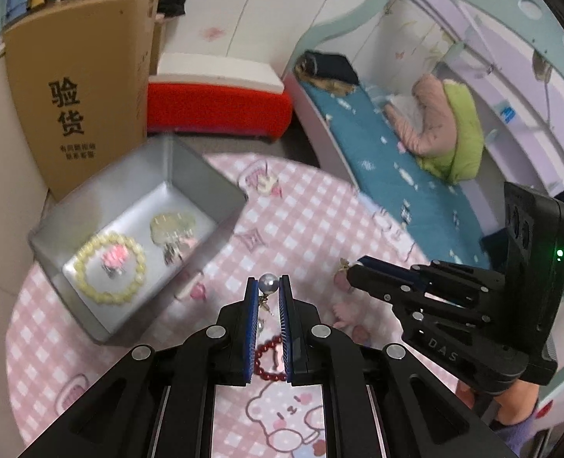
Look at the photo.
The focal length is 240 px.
- how far away is the point at column 420, row 303 from the camera in this shot
(in cm) No need to be exact.
= 12
- I want the one farther from the camera, the point at column 157, row 126 or the desk at pixel column 310, row 211.
= point at column 157, row 126
- I want the depth gap: how far behind the pearl earring at pixel column 269, row 282 is the grey tray at pixel column 178, row 203? (in cm) No need to be exact.
= 9
- Of the point at column 95, row 71 and the point at column 390, row 141, which sits deeper in the scene?
= point at column 390, row 141
- Depth estimate for the point at column 61, row 214, please. (in cm) No need to be exact.
= 11
- Estimate how far from the lens the point at column 187, row 128 is. (in cm) No need to be exact.
= 108
- Need depth of the point at column 208, row 125 from the camera. (in cm) No need to be exact.
= 111
